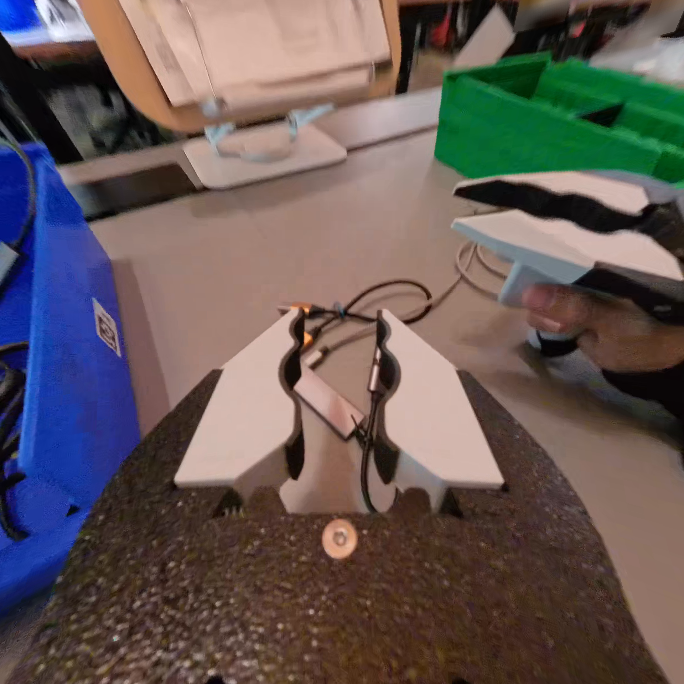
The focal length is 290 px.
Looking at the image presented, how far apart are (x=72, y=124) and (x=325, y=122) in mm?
3029

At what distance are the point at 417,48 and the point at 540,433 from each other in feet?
19.384

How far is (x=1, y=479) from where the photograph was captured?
0.135 meters

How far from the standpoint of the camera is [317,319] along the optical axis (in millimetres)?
261

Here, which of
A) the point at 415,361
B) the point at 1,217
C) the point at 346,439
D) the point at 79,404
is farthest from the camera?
the point at 1,217

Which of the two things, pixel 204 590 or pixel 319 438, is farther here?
pixel 319 438

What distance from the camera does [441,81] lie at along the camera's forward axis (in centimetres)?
321.9

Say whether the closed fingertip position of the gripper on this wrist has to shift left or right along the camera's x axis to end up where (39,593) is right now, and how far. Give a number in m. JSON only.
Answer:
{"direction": "left", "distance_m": 0.159}

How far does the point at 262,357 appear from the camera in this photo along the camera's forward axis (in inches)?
3.95

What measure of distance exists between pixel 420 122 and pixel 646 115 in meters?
0.325

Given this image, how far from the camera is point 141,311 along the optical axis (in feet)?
0.860

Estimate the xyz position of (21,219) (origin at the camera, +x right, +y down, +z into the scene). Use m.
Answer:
(-0.276, -0.105, 0.247)

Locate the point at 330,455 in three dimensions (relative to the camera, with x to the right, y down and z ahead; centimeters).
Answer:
(-0.8, 7.6, 19.3)

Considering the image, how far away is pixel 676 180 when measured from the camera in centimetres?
36.7

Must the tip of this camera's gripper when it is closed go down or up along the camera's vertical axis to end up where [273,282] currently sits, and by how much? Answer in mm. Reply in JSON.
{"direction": "up", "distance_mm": 45}

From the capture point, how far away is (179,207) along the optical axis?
36.3 cm

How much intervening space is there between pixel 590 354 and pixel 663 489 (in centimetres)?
9.4

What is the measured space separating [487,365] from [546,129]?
0.887 feet

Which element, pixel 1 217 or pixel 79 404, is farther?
pixel 1 217

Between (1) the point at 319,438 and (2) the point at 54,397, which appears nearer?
(2) the point at 54,397

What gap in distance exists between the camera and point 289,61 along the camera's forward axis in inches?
12.20

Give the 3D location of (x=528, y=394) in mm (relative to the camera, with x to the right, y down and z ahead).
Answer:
(144, 40, 221)

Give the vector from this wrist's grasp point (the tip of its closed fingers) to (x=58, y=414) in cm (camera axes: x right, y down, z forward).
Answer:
(-11.4, 4.4, -3.7)

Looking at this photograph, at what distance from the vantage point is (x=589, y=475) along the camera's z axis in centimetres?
18.9

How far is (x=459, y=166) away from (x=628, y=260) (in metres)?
0.369

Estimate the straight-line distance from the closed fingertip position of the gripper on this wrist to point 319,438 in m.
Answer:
0.095

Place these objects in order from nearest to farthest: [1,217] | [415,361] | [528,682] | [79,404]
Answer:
1. [528,682]
2. [415,361]
3. [79,404]
4. [1,217]
